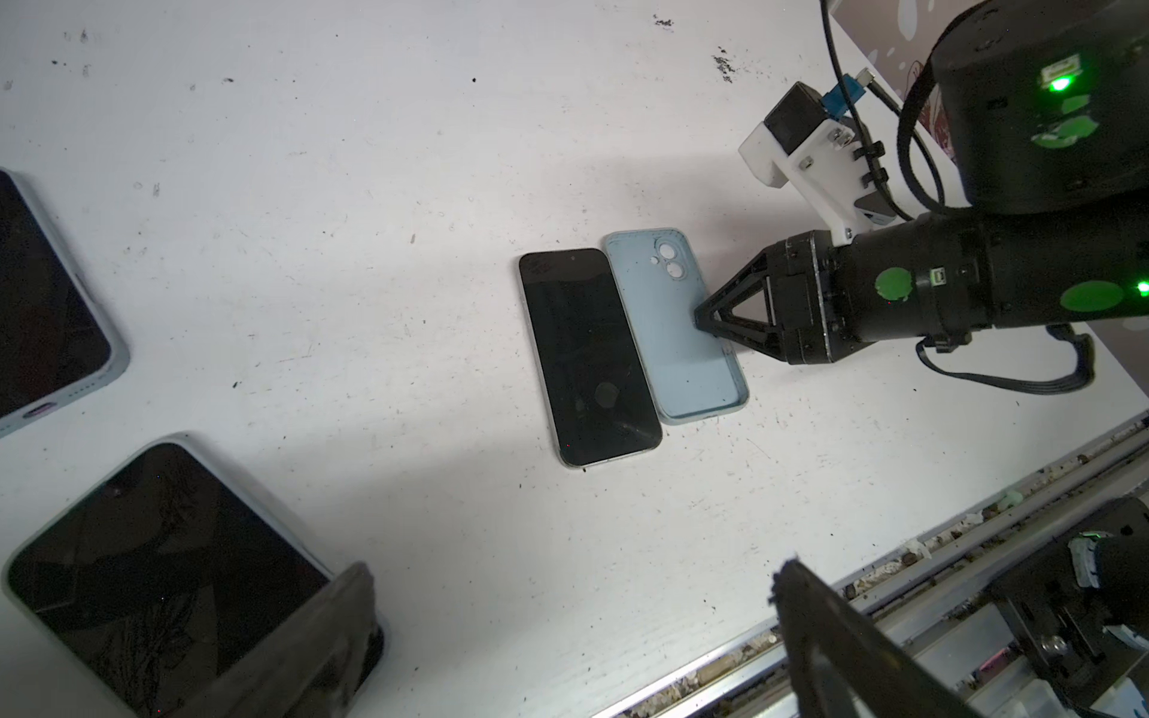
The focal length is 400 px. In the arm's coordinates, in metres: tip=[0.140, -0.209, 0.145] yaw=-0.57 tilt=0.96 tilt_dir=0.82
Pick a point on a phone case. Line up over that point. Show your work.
Phone case: pixel (692, 367)
Spot straight below the gripper: (503, 576)
Offset right in the picture ≈ 0.128 m
Offset up in the picture ≈ 0.126 m
Picture right, in the arm's axes = (cos(yaw), sin(yaw)) = (cos(-0.57), sin(-0.57)) = (0.842, -0.540)
Picture up, in the arm's axes = (-sin(yaw), cos(yaw)) = (0.540, 0.842)
Move = offset right * picture right + offset up * picture up = 0.128 * (0.842, -0.540) + 0.126 * (0.540, 0.842) = (0.176, 0.037) m
Target = tip + move = (0.140, -0.209) + (0.176, 0.037) = (0.316, -0.172) m
Distance to move = sqrt(0.176^2 + 0.037^2) = 0.180 m
Lined up already (within 0.02 m)? 0.180 >= 0.02, so no
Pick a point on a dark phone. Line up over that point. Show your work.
Dark phone: pixel (161, 579)
Spot straight below the gripper: (503, 576)
Offset right in the picture ≈ -0.149 m
Offset up in the picture ≈ 0.001 m
Picture right, in the arm's axes = (cos(yaw), sin(yaw)) = (cos(-0.57), sin(-0.57)) = (0.842, -0.540)
Picture up, in the arm's axes = (-sin(yaw), cos(yaw)) = (0.540, 0.842)
Move = offset right * picture right + offset up * picture up = -0.149 * (0.842, -0.540) + 0.001 * (0.540, 0.842) = (-0.125, 0.081) m
Target = tip + move = (0.140, -0.209) + (-0.125, 0.081) = (0.015, -0.128) m
Distance to move = sqrt((-0.125)^2 + 0.081^2) = 0.149 m
Lined up already (within 0.02 m)? 0.149 >= 0.02, so no
